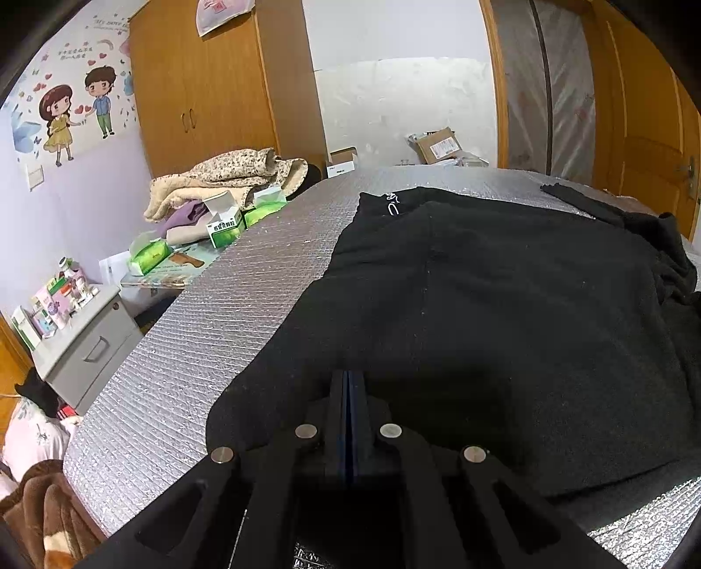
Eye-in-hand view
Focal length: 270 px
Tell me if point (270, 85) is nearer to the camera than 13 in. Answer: No.
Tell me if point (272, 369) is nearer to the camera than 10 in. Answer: Yes.
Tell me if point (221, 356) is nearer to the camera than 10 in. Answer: Yes.
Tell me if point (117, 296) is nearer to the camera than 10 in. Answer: No.
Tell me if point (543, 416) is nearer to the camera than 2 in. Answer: No.
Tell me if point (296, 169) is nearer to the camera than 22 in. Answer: No.
